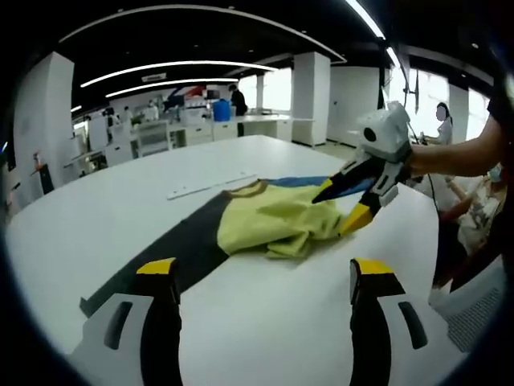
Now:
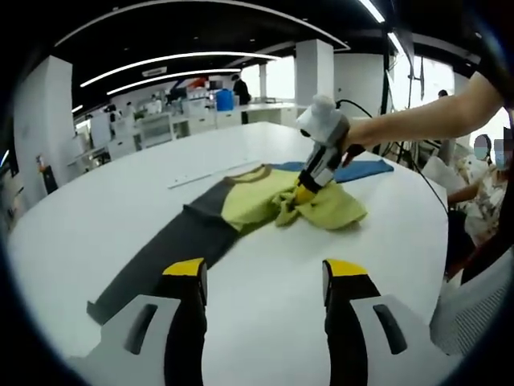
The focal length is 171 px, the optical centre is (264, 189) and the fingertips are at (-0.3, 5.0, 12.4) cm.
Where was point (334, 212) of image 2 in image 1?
[324, 227]
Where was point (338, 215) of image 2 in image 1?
[327, 230]
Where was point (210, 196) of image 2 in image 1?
[208, 209]
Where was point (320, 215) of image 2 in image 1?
[312, 230]
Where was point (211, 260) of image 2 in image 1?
[207, 272]
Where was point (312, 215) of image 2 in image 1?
[304, 230]
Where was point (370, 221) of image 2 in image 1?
[359, 235]
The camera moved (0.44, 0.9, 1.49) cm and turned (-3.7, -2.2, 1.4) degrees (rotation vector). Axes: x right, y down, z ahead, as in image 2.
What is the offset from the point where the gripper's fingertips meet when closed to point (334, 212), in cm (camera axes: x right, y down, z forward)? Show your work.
Same point in image 1: (324, 227)
Lens distortion: small
Without the rotation = (324, 227) rotated by (3.7, 2.2, -1.4) degrees = (331, 214)
Parallax in x = 331 - 334 = -3 px, too small to triangulate
Depth: about 26.4 cm
Right of the camera: about 11.6 cm
Down from the camera: about 3.9 cm
Offset = (right, down, depth) - fingertips = (11.6, 3.9, 26.4) - (-0.3, 5.0, 12.4) = (11.9, -1.1, 14.0) cm
Between the fingers? no
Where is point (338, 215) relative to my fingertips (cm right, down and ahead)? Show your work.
Same point in image 1: (327, 230)
Lens distortion: small
Without the rotation = (327, 230) rotated by (3.7, 2.2, -1.4) degrees = (335, 217)
Parallax in x = 335 - 338 = -3 px, too small to triangulate
Depth: about 26.1 cm
Right of the camera: about 12.3 cm
Down from the camera: about 4.4 cm
Offset = (right, down, depth) - fingertips = (12.3, 4.4, 26.1) - (-0.3, 5.0, 12.4) = (12.6, -0.6, 13.7) cm
Between the fingers? no
